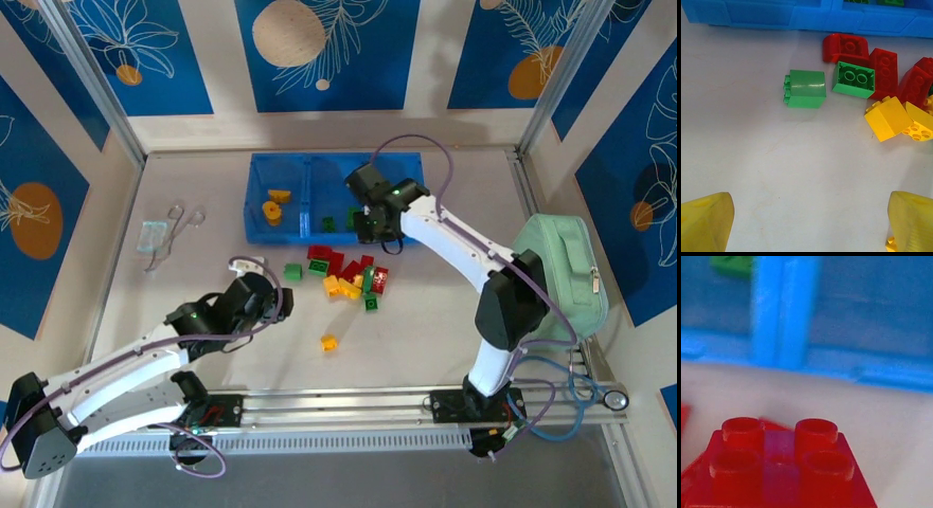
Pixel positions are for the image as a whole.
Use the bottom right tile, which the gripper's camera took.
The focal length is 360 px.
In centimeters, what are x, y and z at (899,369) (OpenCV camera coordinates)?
(4.6, -0.6, 18.7)

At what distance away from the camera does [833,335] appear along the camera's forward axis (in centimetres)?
23.9

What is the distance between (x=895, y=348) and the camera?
0.791ft

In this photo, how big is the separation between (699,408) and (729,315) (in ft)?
0.21

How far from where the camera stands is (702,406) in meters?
0.23

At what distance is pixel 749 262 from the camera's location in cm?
21.4

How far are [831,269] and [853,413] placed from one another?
0.313 ft

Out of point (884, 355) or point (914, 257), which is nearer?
point (884, 355)

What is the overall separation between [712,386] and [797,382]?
0.187 ft

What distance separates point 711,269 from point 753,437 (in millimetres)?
189

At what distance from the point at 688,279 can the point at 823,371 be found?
0.381 feet

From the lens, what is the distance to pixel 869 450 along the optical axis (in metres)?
0.24

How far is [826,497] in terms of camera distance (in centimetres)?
6.2

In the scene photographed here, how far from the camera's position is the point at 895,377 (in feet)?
0.62

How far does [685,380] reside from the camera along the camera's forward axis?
0.23 meters

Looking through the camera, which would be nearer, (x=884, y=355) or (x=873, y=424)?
(x=884, y=355)

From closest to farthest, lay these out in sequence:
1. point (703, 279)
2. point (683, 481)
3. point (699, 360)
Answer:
point (699, 360), point (683, 481), point (703, 279)

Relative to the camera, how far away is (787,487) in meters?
0.06

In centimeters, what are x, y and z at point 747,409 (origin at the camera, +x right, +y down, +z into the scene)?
(-4.0, 1.9, 23.6)

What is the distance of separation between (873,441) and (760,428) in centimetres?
17.8

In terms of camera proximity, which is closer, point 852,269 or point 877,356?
point 877,356

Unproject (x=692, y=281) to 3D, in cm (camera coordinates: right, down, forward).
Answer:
(-7.5, -6.5, 23.2)

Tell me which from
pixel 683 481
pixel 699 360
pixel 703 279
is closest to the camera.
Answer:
pixel 699 360
